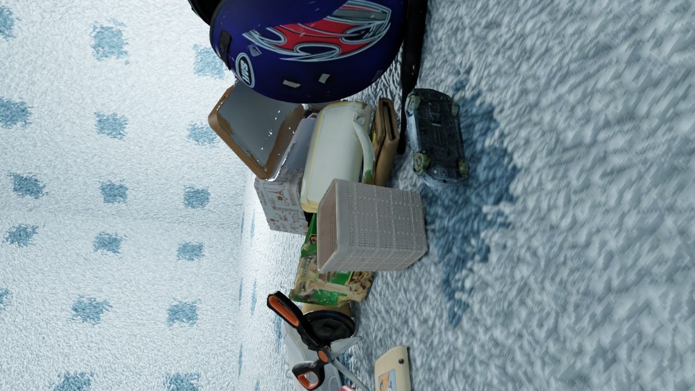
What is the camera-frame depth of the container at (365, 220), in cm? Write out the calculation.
Edge pixels: (317, 225), (424, 225)
Actual size parallel to the image plane ≈ 12.8 cm
Size in pixels = 424 − 317 = 107 px
Focal length ≈ 500 px
Distance = focal length × actual size / size in pixels = 500 × 12.8 / 107 = 59.8 cm
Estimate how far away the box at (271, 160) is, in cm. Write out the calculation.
Edge pixels: (224, 92), (306, 231)
Actual size parallel to the image plane ≈ 26.2 cm
Size in pixels = √((306 − 224)² + (231 − 92)²) = 161 px
Distance = focal length × actual size / size in pixels = 500 × 26.2 / 161 = 81.4 cm
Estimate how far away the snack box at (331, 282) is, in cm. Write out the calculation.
Edge pixels: (315, 214), (293, 300)
Actual size parallel to the image plane ≈ 13.5 cm
Size in pixels = √((315 − 293)² + (300 − 214)²) = 89 px
Distance = focal length × actual size / size in pixels = 500 × 13.5 / 89 = 75.8 cm
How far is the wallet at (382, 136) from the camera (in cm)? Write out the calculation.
Edge pixels: (385, 97), (384, 186)
Actual size parallel to the image plane ≈ 12.3 cm
Size in pixels = √((385 − 384)² + (186 − 97)²) = 89 px
Distance = focal length × actual size / size in pixels = 500 × 12.3 / 89 = 69.1 cm
